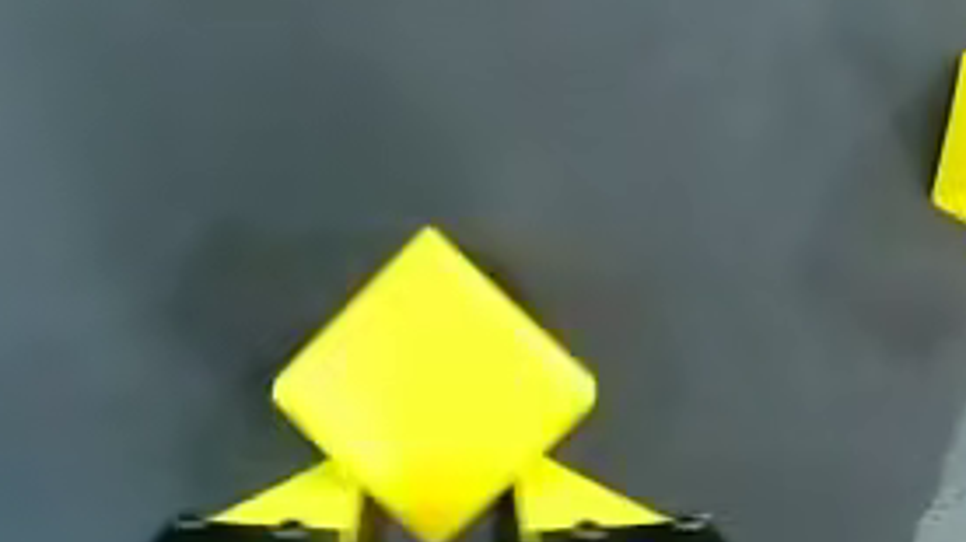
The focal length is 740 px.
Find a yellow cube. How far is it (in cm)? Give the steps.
Pixel: (428, 389)
Opposite edges: (346, 309), (519, 472)
Span in pixels = sqrt((519 - 346)^2 + (472 - 309)^2) = 238 px
Real span ≈ 3.3 cm
Depth = focal length * real span / span in pixels = 740 * 3.3 / 238 = 10.3 cm
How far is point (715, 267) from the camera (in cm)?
11.5
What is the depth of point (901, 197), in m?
0.113
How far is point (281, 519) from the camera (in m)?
0.090
